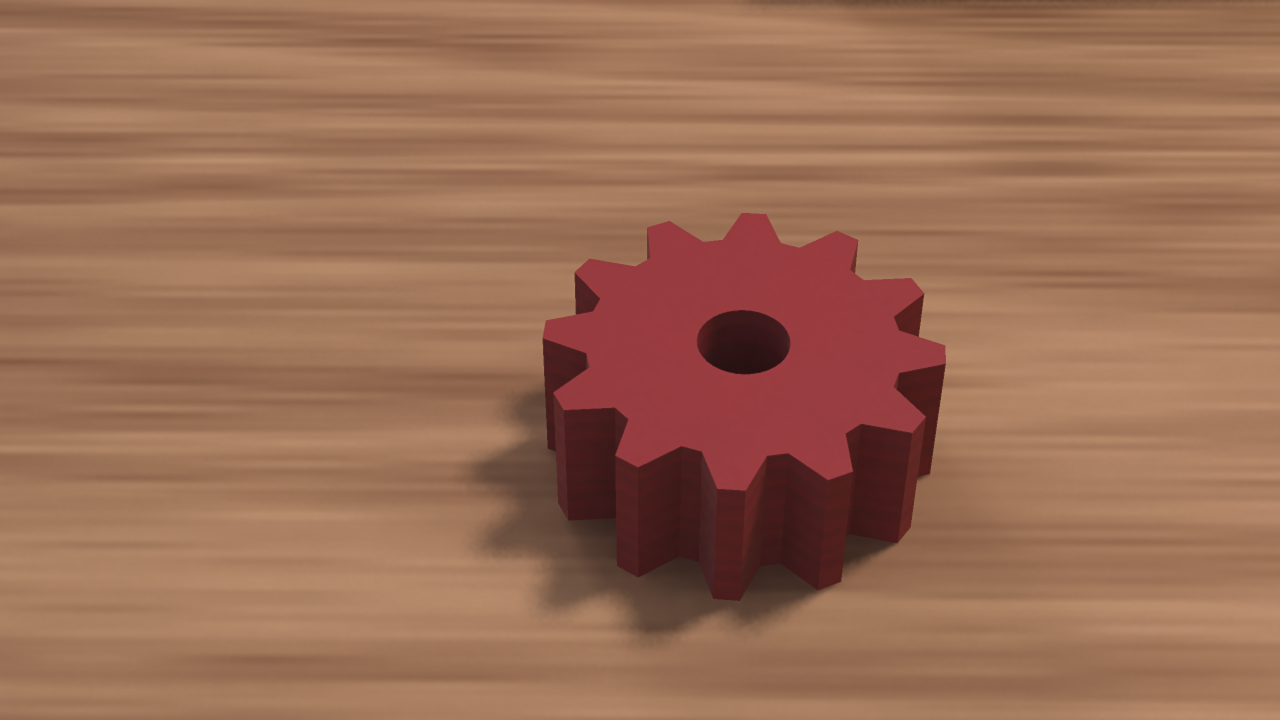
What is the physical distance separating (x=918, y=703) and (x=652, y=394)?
0.05 meters

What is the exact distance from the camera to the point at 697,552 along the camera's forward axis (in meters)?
0.27

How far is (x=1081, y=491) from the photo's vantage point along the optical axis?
0.929 ft

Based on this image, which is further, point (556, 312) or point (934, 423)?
point (556, 312)

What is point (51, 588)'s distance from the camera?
27.1 cm

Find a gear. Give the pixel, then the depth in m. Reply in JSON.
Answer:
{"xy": [741, 435], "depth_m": 0.261}

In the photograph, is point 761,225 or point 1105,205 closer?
point 761,225

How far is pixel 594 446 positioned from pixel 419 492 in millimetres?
29

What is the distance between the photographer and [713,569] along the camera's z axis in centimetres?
26.6

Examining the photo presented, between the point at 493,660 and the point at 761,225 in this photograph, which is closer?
the point at 493,660

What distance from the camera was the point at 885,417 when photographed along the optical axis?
0.26 m

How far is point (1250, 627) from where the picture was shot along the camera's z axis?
26.6 centimetres

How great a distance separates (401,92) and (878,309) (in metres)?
0.11

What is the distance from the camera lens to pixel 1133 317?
309 mm

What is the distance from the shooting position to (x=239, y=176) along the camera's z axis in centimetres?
33.4

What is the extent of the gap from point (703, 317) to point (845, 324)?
19mm

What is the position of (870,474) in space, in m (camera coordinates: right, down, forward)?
(0.031, 0.015, 0.268)

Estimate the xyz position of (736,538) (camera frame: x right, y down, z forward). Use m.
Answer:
(0.012, 0.023, 0.260)
